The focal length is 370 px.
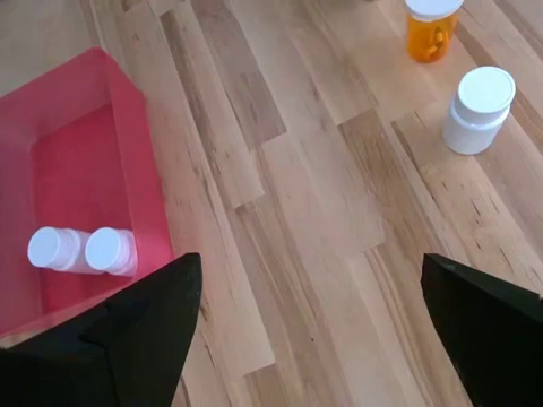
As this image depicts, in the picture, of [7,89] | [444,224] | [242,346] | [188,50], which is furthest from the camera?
[7,89]

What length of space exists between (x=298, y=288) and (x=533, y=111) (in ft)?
0.805

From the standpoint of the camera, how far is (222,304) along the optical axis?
0.338 metres

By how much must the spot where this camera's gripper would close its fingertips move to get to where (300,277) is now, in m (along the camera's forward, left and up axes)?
(0.212, -0.012, -0.046)

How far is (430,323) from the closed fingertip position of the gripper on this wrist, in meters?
0.216

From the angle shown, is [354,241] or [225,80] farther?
[225,80]

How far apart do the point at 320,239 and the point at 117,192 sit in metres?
0.234

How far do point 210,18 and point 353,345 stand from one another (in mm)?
385

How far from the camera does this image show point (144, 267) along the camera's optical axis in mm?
306

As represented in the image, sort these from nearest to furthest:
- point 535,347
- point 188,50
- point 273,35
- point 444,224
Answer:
point 535,347 → point 444,224 → point 273,35 → point 188,50

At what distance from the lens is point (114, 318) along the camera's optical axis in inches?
2.63

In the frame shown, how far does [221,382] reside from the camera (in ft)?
1.049

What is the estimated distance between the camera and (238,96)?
392 millimetres

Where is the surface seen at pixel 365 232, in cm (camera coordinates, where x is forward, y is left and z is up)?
(31.3, -8.1, -2.5)

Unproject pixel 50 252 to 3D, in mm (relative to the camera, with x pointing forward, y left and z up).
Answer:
(323, 193, -43)

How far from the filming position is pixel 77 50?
49.4 centimetres

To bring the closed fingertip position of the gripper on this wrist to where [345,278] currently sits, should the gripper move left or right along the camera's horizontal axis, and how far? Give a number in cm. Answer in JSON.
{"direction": "right", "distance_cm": 4.9}

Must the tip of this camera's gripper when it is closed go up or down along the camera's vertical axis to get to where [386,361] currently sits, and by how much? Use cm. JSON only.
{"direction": "down", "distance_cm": 10.4}

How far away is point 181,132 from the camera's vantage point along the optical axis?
403mm

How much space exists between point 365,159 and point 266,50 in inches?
6.65

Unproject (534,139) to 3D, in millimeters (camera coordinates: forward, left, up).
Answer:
(288, -213, 52)

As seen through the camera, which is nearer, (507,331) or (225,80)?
(507,331)

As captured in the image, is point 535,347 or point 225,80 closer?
point 535,347

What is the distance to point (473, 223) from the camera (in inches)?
11.30

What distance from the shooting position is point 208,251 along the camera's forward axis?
0.356 metres

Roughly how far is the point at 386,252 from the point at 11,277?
14.84 inches

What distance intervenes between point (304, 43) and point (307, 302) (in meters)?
0.261
